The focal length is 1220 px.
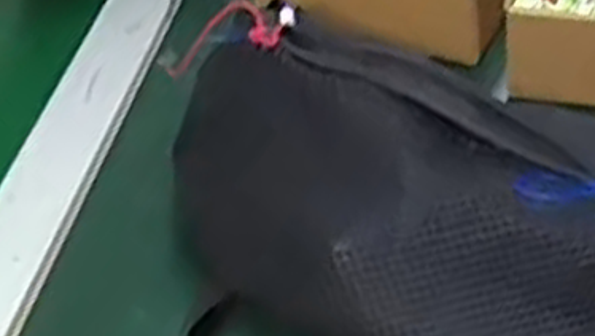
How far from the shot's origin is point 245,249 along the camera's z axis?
50.1 cm

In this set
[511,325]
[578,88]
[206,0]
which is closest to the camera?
[511,325]

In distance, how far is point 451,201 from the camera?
0.469 metres

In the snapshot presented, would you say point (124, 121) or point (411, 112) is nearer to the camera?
point (411, 112)

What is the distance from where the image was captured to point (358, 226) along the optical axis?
47.5 centimetres

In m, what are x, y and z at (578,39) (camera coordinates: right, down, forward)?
(0.132, -0.061, 0.567)

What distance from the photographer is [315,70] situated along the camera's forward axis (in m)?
0.518

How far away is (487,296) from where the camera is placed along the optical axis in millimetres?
461

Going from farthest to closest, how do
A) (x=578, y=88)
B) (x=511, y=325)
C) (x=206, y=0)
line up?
(x=206, y=0), (x=578, y=88), (x=511, y=325)

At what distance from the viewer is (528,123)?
18.87 inches

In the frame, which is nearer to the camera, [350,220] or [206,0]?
[350,220]

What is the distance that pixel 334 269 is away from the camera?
18.74 inches

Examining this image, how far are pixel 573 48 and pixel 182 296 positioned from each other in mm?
216

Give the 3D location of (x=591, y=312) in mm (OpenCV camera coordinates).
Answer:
(111, 55, 455)

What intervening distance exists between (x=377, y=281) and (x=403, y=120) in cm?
6.5

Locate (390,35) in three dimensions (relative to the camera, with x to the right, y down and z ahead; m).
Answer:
(0.048, -0.069, 0.632)

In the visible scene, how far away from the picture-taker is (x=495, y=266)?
1.512 feet

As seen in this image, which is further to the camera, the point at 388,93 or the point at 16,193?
the point at 16,193

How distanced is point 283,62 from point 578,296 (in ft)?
0.542

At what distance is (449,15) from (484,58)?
3.1 cm

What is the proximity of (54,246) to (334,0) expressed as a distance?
0.618 feet

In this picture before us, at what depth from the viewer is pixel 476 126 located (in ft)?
1.566

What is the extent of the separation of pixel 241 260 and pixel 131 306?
58 millimetres
